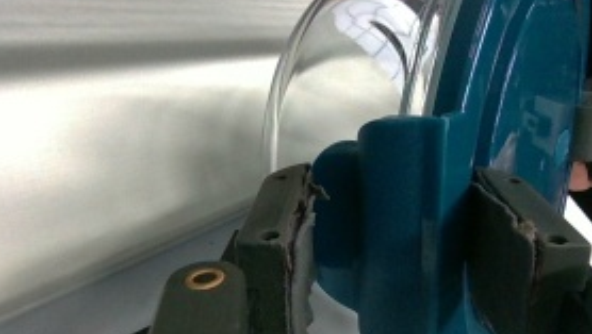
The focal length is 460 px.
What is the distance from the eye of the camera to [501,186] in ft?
0.302

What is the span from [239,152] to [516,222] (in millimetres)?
163

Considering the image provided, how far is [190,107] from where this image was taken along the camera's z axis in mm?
226

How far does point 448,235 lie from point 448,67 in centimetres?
3.5

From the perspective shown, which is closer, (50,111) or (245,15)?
(50,111)

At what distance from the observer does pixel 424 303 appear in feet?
0.302

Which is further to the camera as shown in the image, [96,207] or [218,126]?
[218,126]

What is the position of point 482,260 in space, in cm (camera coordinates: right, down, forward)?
(3.8, 1.9, 9.0)

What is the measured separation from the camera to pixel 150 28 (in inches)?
9.61

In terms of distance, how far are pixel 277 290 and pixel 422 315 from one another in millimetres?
36

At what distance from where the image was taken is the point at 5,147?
16.8 cm

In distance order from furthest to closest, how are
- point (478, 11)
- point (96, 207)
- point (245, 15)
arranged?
point (245, 15), point (96, 207), point (478, 11)

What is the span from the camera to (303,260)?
0.275 feet

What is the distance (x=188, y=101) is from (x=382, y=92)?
132 millimetres

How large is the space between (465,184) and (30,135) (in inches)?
6.02

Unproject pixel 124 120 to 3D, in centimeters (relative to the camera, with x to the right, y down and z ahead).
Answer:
(-7.0, -1.9, 20.1)

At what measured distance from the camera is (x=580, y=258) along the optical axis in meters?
0.067

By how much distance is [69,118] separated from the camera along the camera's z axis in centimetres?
18.8

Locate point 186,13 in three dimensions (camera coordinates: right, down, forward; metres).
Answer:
(-0.059, -0.084, 0.267)

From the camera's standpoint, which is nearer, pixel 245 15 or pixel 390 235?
pixel 390 235

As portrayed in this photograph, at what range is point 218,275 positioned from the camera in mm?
72

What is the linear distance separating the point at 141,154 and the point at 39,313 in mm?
69

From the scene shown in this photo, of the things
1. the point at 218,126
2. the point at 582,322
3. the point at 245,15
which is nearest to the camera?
the point at 582,322
